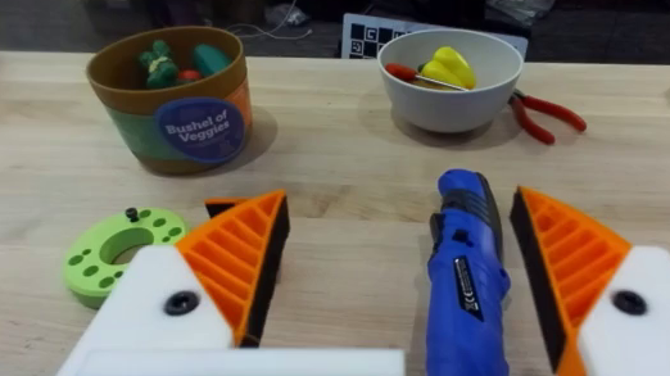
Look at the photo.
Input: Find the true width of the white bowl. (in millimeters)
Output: 125
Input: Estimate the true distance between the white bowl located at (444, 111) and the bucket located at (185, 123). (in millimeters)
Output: 235
